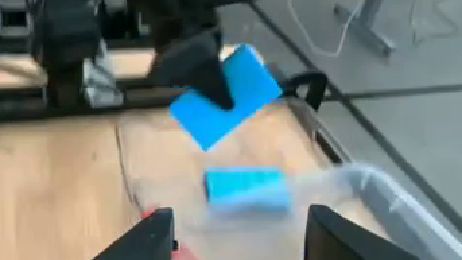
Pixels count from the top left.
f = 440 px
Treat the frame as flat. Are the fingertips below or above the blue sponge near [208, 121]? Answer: below
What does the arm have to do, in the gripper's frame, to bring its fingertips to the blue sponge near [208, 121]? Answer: right 0.4 cm / down 7.3 cm / forward 32.5 cm
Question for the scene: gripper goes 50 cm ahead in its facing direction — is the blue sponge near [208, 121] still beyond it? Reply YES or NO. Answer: NO
